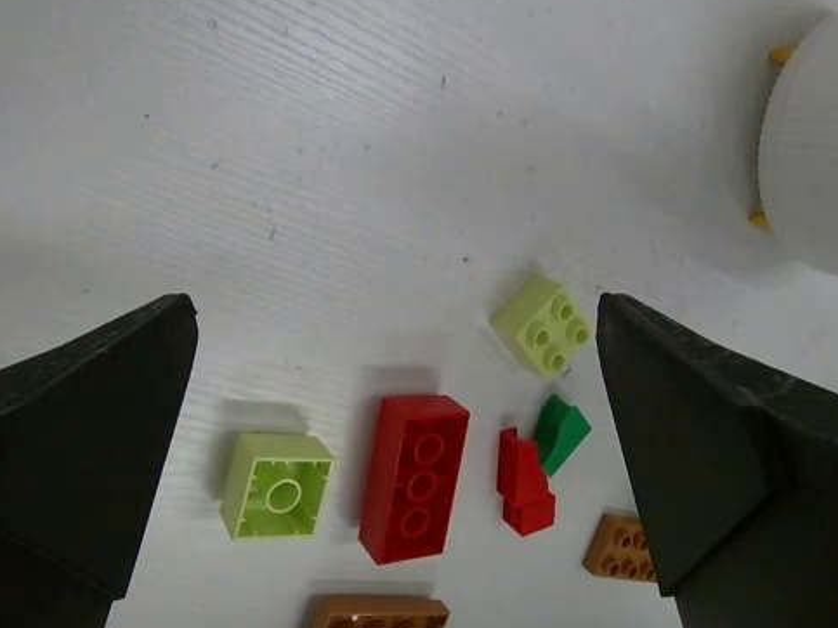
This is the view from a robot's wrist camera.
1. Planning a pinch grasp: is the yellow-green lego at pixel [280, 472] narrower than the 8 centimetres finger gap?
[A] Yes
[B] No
A
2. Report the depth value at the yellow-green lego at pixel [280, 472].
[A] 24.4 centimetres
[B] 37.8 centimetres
A
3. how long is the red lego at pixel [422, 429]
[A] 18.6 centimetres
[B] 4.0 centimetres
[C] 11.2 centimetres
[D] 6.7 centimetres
D
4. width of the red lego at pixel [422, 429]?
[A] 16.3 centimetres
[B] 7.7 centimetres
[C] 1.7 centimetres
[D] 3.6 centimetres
D
